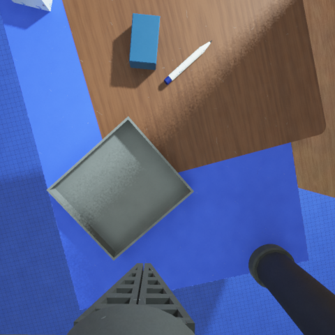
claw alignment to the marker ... 6.4 cm right / 24.5 cm up
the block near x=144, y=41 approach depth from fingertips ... 25.4 cm
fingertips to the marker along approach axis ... 27.7 cm
